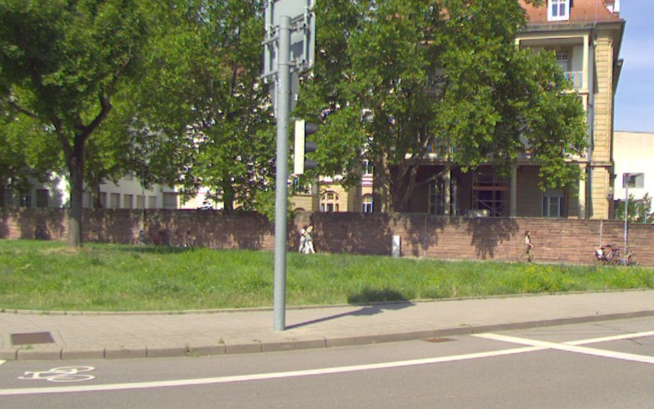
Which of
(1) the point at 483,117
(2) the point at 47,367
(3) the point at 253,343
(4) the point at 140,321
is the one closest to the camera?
(2) the point at 47,367

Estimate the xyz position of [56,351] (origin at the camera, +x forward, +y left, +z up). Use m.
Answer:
(9.38, 3.36, -1.76)

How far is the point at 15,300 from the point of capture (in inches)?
505

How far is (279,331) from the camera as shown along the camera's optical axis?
1104 cm

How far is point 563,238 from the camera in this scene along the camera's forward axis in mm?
37478

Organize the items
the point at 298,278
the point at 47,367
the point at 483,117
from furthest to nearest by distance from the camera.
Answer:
the point at 483,117 > the point at 298,278 > the point at 47,367

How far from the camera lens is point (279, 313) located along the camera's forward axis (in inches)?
443

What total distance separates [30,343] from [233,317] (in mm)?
3374

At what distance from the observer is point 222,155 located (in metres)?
41.6

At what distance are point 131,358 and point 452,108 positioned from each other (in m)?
28.1

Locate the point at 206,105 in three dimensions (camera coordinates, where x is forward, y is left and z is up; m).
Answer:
(45.32, 7.13, 5.72)

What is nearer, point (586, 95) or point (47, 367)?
point (47, 367)

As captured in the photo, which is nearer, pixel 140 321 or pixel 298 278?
pixel 140 321

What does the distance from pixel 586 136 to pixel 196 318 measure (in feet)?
131

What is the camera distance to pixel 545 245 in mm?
37781

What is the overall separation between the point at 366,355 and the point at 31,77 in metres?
19.6

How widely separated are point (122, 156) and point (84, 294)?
39.4 meters

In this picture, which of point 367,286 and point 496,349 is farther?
point 367,286

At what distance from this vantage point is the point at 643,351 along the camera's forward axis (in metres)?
10.2

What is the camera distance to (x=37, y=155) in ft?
161

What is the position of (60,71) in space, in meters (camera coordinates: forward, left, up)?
(24.81, 8.59, 4.14)

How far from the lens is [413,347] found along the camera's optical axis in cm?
1043

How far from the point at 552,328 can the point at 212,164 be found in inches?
1229
